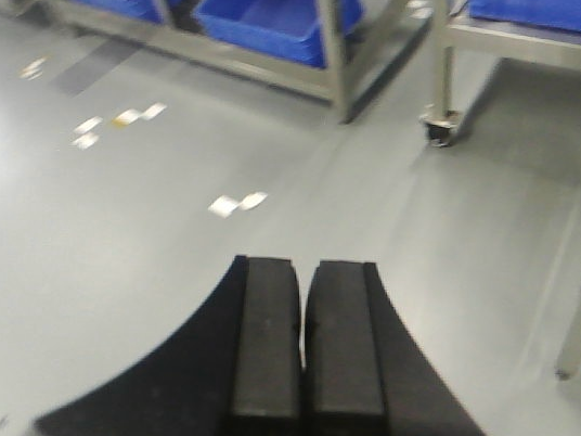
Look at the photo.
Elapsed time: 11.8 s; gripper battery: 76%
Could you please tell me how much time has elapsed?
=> 11.8 seconds.
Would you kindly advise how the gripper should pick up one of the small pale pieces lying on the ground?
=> Please come down slowly from above and close the fingers gently around its edges, as it looks low and flat.
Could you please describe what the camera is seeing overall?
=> The view looks down over a smooth grey floor with several small, pale pieces scattered across it, and two dark gripper fingers at the bottom. Along the top are metal frames holding blue bins or trays, and at least one frame leg ends in a caster wheel. The picture is rather blurry.
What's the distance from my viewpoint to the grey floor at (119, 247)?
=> Around 1.42 m.
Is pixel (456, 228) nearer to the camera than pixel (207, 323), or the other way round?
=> It looks like pixel (207, 323) is nearer.
